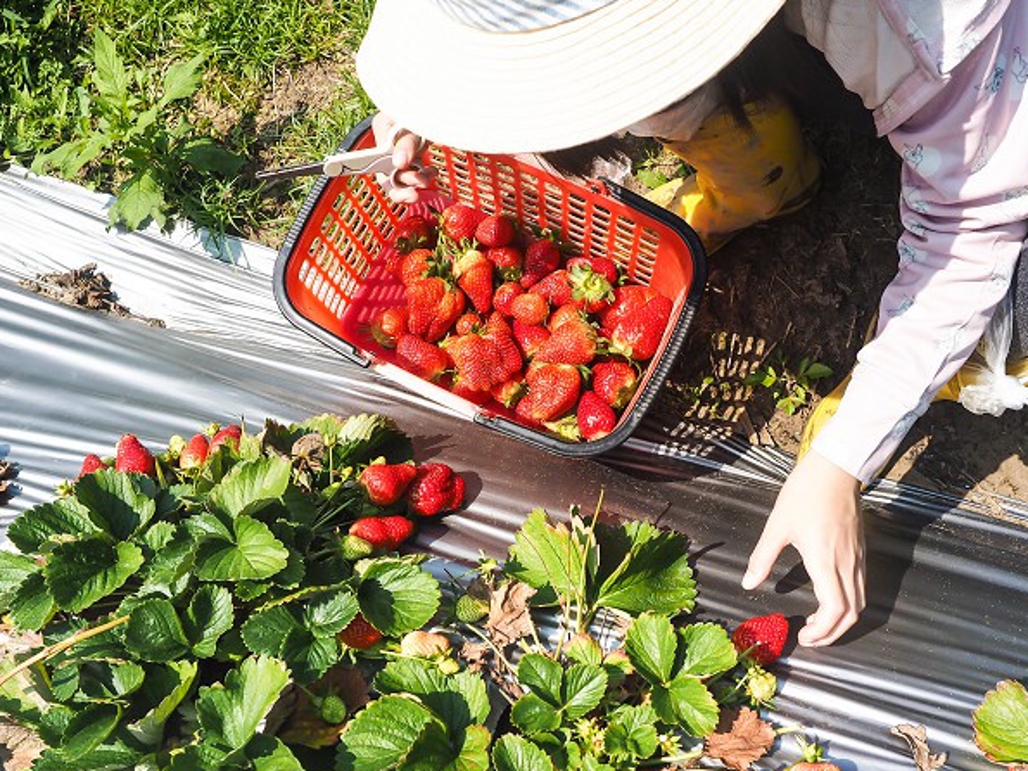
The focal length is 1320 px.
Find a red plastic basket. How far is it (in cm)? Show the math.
Pixel: (488, 184)
Endpoints: (280, 256), (705, 277)
Size in pixels = sqrt((705 - 280)^2 + (277 - 256)^2) = 426 px
Actual size: about 31.0 cm
Depth = focal length * actual size / size in pixels = 1320 * 31.0 / 426 = 96.1 cm
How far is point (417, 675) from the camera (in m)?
0.730
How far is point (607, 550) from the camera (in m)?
0.788
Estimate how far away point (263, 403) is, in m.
0.927
